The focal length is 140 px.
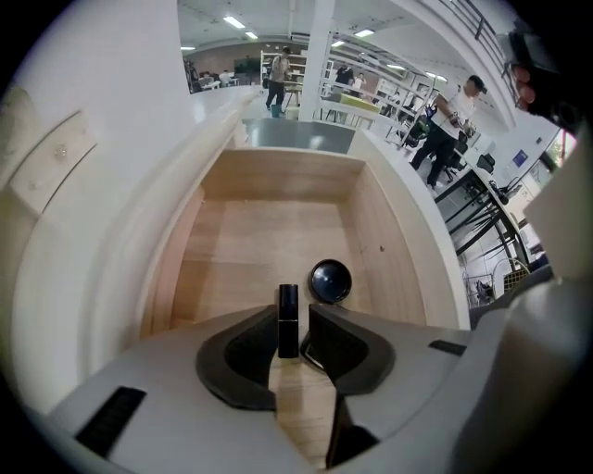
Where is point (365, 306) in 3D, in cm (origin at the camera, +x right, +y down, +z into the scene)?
(8.1, 7.9, 14.0)

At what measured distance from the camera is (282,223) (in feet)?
0.592

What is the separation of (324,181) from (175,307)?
9.53 inches

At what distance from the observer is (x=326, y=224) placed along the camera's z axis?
0.610 ft

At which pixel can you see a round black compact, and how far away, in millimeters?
[332, 280], 142 millimeters

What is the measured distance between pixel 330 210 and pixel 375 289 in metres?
0.120

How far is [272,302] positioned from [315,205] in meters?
0.142

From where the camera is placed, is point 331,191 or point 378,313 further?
point 331,191

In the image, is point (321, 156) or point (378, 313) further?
point (321, 156)

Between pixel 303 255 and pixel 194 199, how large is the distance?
0.542 feet

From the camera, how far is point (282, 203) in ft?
0.647

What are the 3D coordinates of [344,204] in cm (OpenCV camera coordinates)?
(7.8, -5.2, 20.8)

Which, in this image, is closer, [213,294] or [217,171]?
[213,294]

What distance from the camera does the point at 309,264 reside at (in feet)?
0.519

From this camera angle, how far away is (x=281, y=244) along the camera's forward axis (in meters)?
0.166

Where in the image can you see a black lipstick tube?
[288, 319]

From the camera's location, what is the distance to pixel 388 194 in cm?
13.1

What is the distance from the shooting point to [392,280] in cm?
11.8

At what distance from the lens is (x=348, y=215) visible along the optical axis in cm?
19.8
